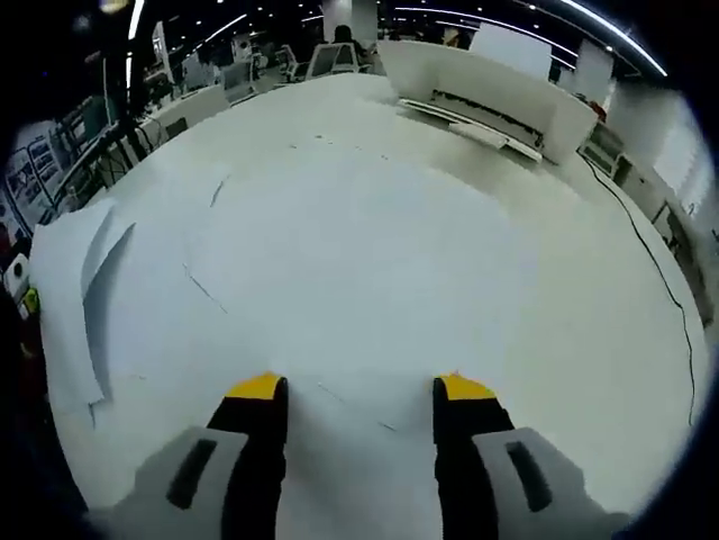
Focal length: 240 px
Point column 187, row 185 or point column 361, row 77, farther from camera? Point column 361, row 77.
How far away does point column 526, row 333 sit from the point where this was shot in cm? A rough figure will do. Approximately 13 centimetres.
Point column 372, row 222: how much farther than point column 333, row 447 in cm? A rough figure will do. Approximately 9 centimetres.
If you stretched a string from point column 370, row 389 straight to point column 526, row 333, how long would it be in cm? A rough figure will do. Approximately 12 centimetres.
